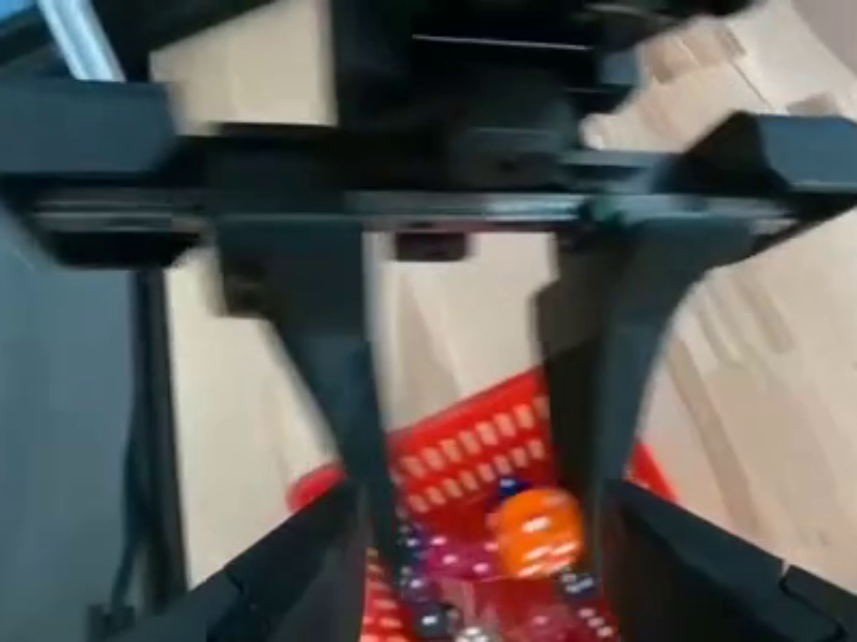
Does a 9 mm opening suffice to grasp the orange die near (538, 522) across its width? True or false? False
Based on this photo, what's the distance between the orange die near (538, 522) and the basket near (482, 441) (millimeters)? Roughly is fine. 99 mm
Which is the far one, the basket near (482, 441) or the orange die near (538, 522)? The basket
